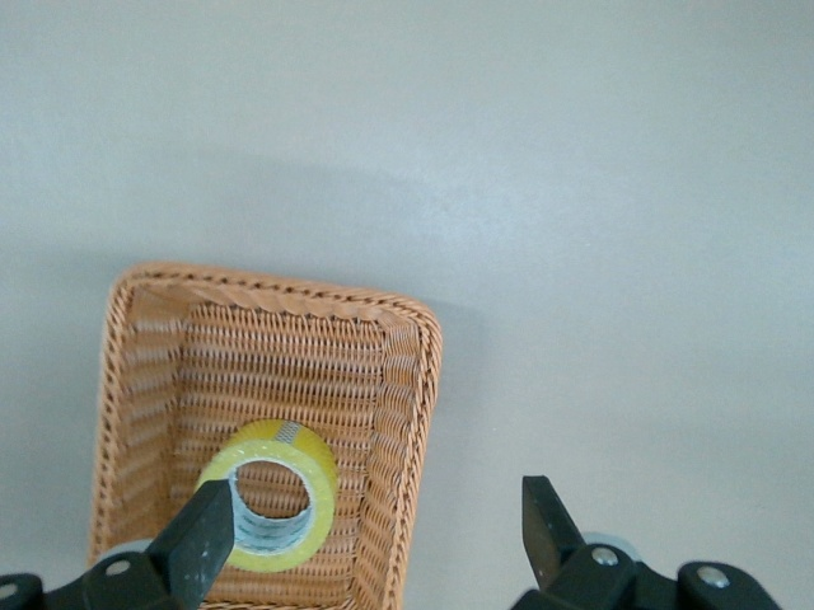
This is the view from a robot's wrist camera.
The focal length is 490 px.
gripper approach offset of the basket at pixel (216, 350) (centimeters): 24
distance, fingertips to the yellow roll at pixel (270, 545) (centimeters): 29
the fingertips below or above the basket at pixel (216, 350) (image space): below
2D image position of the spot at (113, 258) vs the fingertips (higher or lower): higher
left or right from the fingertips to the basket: left
